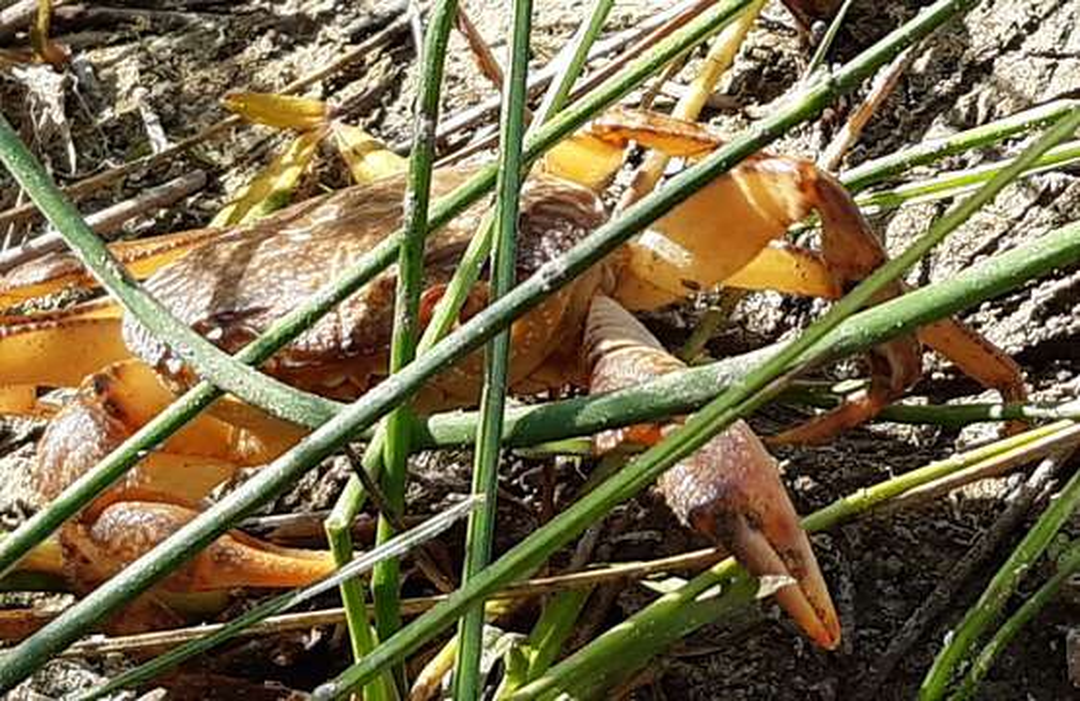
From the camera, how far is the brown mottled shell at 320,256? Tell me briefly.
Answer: The z-distance from the camera to the brown mottled shell at 320,256 is 21.9 cm.
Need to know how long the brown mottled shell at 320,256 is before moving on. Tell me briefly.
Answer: Judging from the image, the brown mottled shell at 320,256 is about 4.0 cm long.
